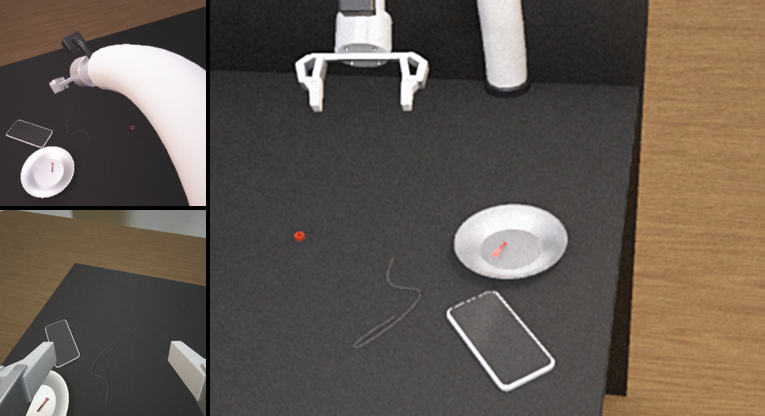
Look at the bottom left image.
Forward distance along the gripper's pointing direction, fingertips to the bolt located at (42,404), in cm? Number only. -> 12.1
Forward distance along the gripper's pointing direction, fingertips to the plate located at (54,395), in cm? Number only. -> 14.0
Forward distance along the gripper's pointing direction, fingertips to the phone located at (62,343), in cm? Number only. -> 25.2
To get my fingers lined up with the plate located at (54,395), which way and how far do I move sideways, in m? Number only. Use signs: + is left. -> 0.145
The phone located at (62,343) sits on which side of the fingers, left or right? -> left
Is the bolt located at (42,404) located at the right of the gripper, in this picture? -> no
